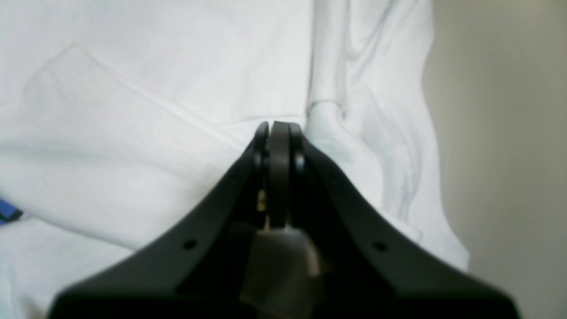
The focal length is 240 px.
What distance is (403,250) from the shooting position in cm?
5.6

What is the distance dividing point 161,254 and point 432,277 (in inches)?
2.28

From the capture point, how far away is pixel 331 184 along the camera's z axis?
0.080 meters

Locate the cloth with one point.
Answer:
(133, 110)

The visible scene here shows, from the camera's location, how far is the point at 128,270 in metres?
0.049

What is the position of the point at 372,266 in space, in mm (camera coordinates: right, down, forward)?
(19, 23, 52)

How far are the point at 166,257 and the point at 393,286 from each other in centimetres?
4.8

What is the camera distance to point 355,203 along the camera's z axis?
72 millimetres

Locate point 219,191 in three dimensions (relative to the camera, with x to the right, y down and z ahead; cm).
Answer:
(-2.1, 1.0, 7.7)

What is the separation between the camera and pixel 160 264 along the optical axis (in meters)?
0.051

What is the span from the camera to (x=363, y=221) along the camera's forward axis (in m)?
0.065

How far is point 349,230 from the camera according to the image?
0.202ft

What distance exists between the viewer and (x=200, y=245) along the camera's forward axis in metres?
0.057
